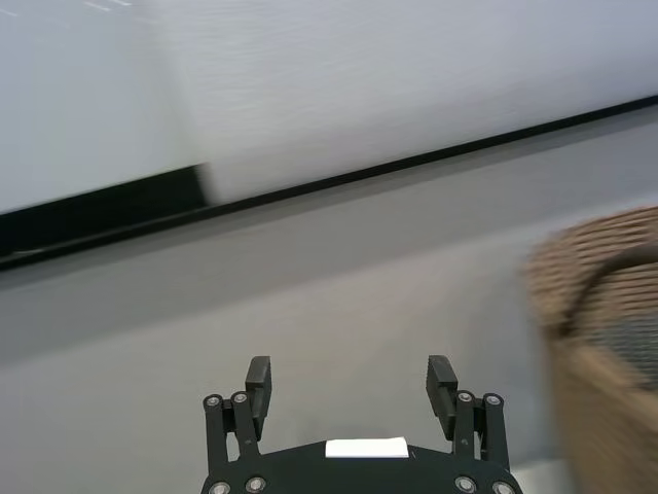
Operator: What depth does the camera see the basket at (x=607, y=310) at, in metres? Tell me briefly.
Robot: The basket at (x=607, y=310) is at a depth of 0.454 metres.
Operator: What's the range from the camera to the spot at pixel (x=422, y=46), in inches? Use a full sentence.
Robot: The camera sees the spot at pixel (x=422, y=46) at a depth of 16.3 inches.
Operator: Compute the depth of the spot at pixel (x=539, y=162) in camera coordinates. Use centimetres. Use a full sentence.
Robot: The camera sees the spot at pixel (x=539, y=162) at a depth of 50.4 centimetres.
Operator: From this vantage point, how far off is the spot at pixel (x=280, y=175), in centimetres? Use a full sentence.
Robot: The distance between the lens and the spot at pixel (x=280, y=175) is 43.9 centimetres.
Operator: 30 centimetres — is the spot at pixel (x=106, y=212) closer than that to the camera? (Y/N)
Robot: N.
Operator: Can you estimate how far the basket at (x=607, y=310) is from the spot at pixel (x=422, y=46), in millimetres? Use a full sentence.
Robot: The actual distance between the spot at pixel (x=422, y=46) and the basket at (x=607, y=310) is close to 357 millimetres.
